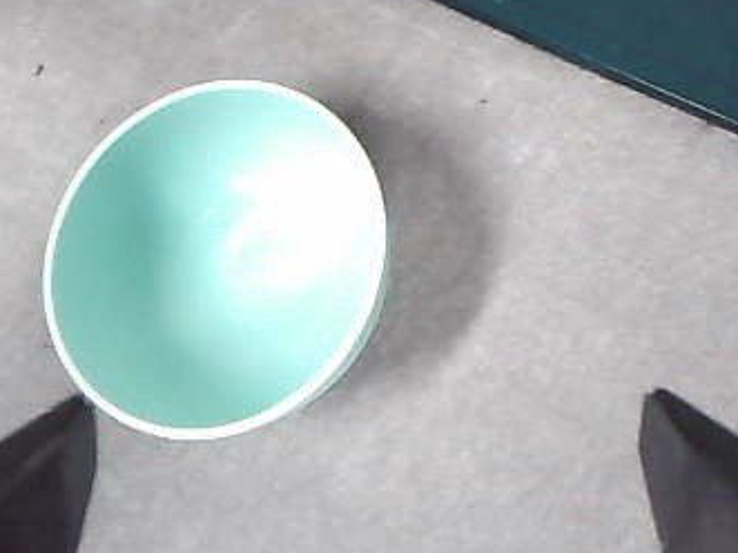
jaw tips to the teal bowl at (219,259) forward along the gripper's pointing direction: 24.6 cm
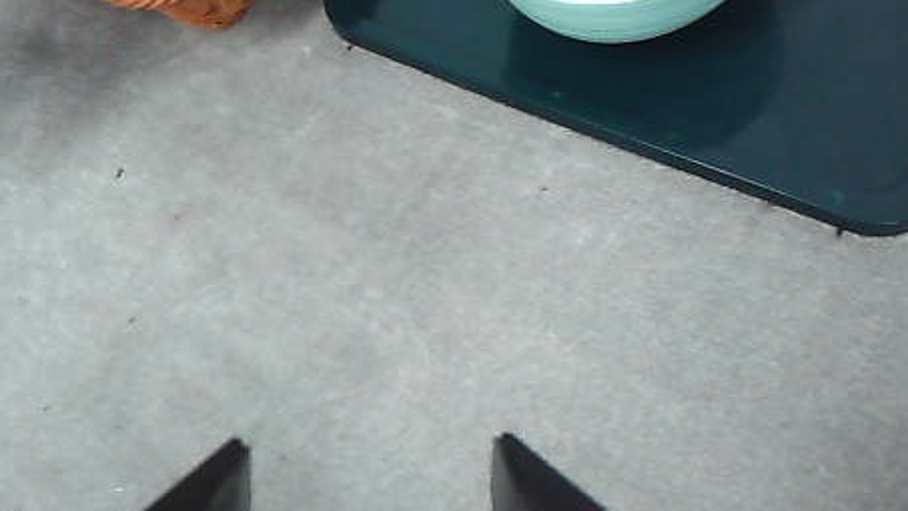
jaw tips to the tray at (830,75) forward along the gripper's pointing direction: 22.8 cm
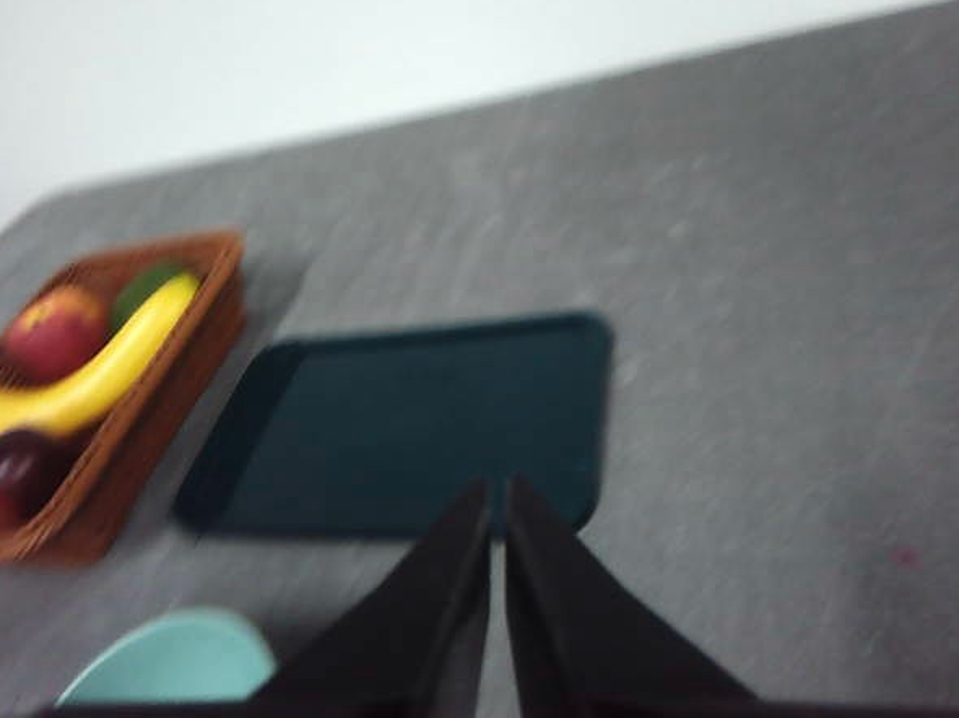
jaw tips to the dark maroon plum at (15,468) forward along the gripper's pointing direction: 27.4 cm
